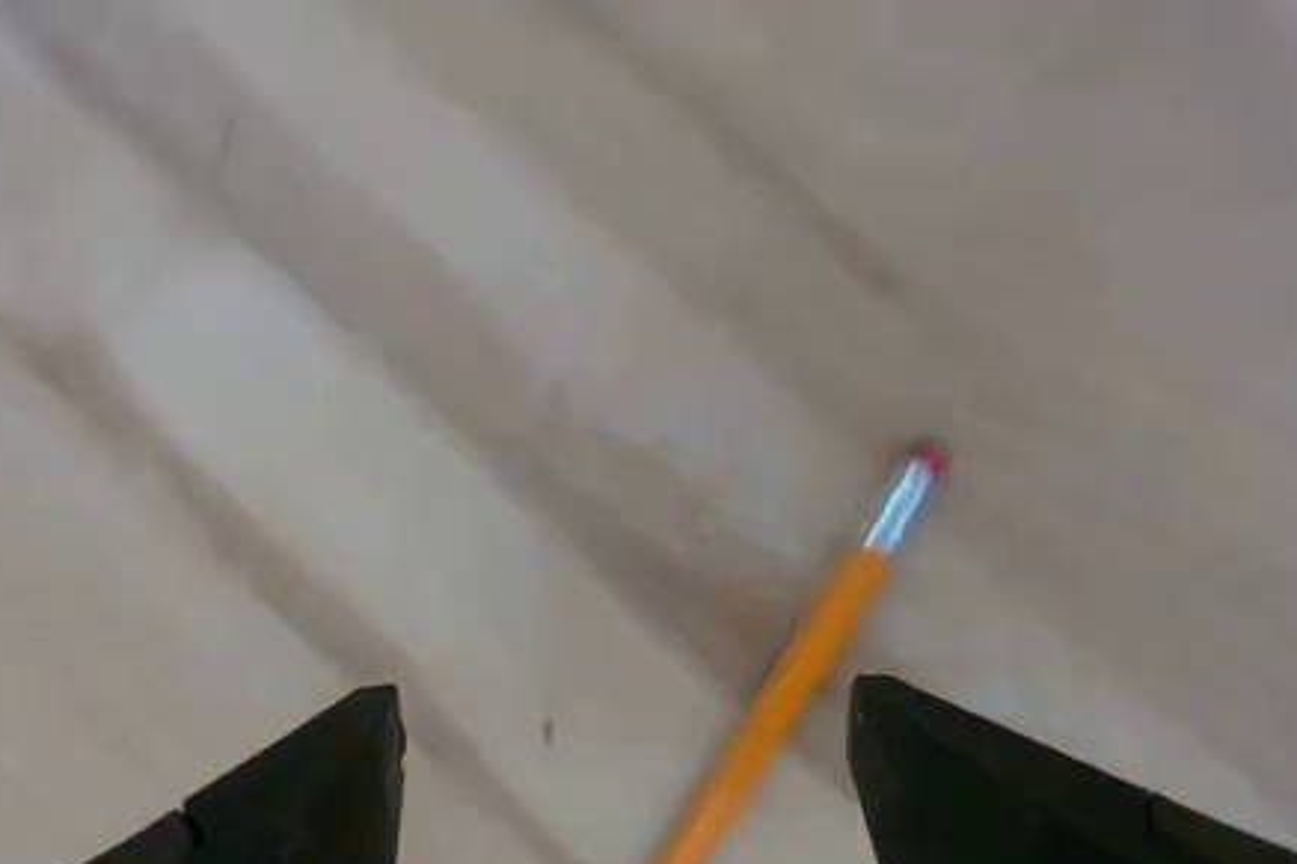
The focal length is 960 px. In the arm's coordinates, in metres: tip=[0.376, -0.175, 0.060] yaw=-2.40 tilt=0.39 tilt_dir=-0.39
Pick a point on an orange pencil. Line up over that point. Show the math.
Orange pencil: pixel (746, 755)
Spot straight below the gripper: (650, 654)
Offset right in the picture ≈ 0.016 m
Offset up in the picture ≈ -0.018 m
Picture right, in the arm's axes = (cos(yaw), sin(yaw)) = (cos(-2.40), sin(-2.40)) = (-0.737, -0.675)
Picture up, in the arm's axes = (-sin(yaw), cos(yaw)) = (0.675, -0.737)
Move = offset right × picture right + offset up × picture up = 0.016 × (-0.737, -0.675) + (-0.018) × (0.675, -0.737) = (-0.024, 0.002) m
Goal = tip + move = (0.376, -0.175) + (-0.024, 0.002) = (0.352, -0.173) m
Length of the move = √((-0.024)² + 0.002²) = 0.024 m
Lined up already (within 0.02 m)? 0.024 ≥ 0.02, so no
